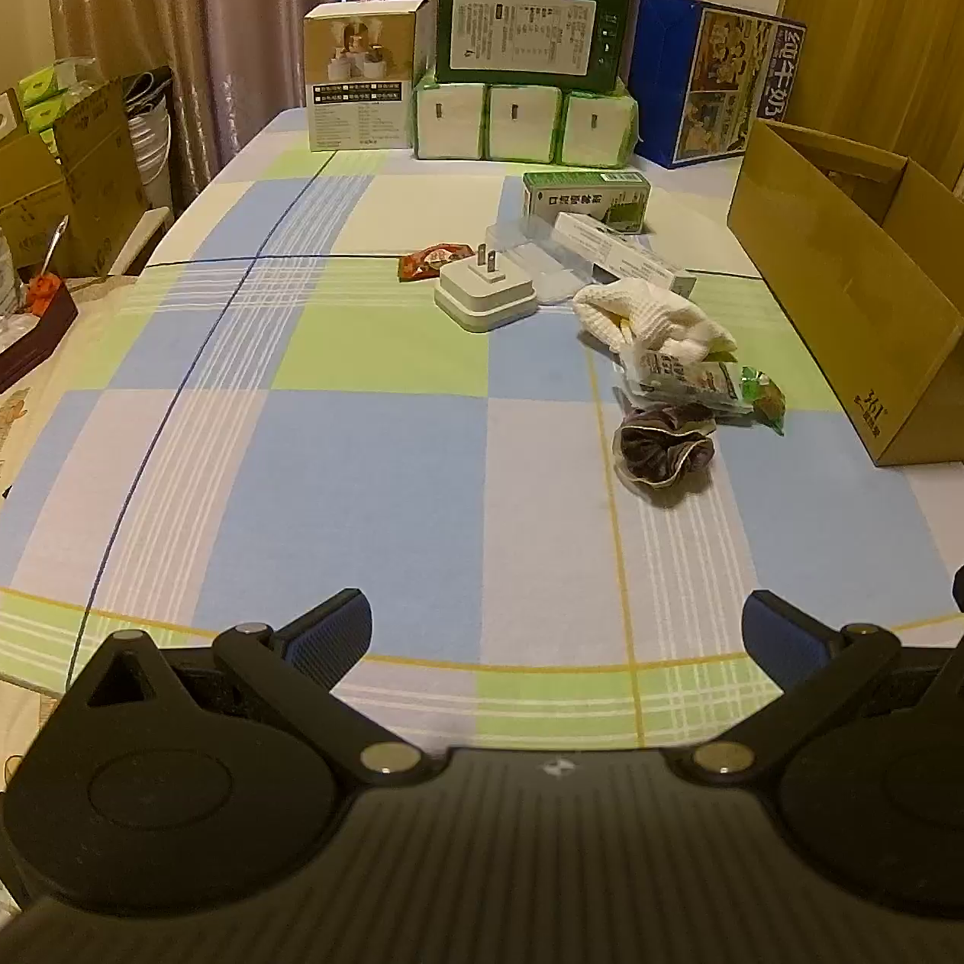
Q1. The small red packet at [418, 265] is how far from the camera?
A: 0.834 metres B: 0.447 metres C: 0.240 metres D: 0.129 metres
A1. B

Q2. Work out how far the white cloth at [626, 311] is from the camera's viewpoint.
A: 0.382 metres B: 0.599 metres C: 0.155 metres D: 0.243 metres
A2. A

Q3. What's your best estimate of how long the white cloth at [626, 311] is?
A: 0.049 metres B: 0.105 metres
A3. B

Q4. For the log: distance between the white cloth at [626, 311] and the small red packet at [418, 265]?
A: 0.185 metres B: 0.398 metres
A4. A

